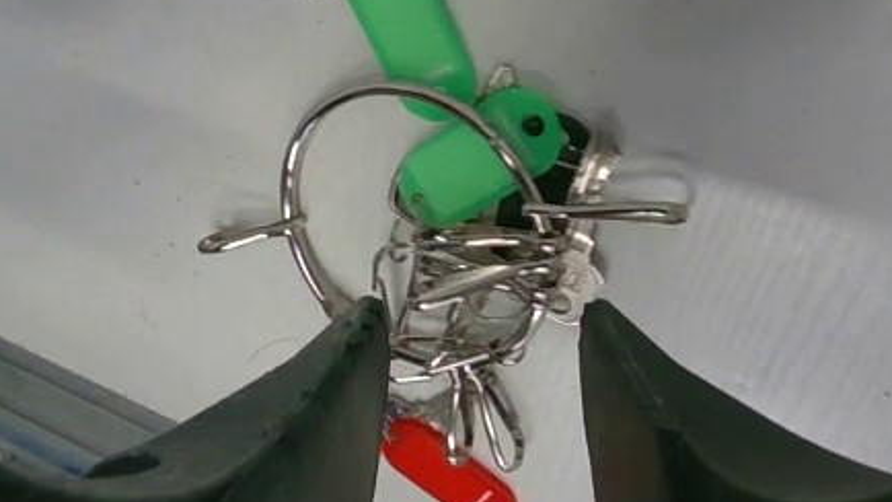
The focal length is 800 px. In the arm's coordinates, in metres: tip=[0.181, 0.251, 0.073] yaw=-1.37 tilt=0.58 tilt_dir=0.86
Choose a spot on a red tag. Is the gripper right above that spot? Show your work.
Red tag: pixel (444, 476)
Spot straight below the gripper: (566, 215)
Gap right in the picture ~ -0.036 m
Gap up in the picture ~ -0.097 m
Picture right, in the arm's axes = (cos(yaw), sin(yaw)) = (cos(-1.37), sin(-1.37)) = (0.199, -0.980)
Picture up, in the arm's axes = (-sin(yaw), cos(yaw)) = (0.980, 0.199)
Move = gap right * picture right + gap up * picture up = -0.036 * (0.199, -0.980) + (-0.097) * (0.980, 0.199) = (-0.102, 0.016) m
Target = tip + move = (0.181, 0.251) + (-0.102, 0.016) = (0.079, 0.267) m
Length of the move = sqrt((-0.102)**2 + 0.016**2) = 0.103 m
Lined up (within 0.02 m)? 0.103 >= 0.02, so no
